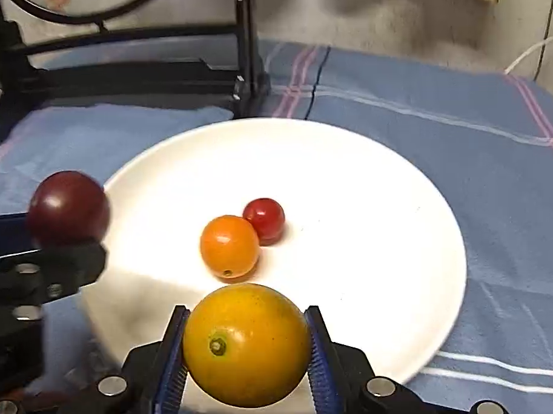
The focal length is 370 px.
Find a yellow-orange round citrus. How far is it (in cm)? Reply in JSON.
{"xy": [246, 346], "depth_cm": 8.7}
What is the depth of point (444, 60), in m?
0.883
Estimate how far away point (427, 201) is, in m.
0.254
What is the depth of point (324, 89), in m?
0.440
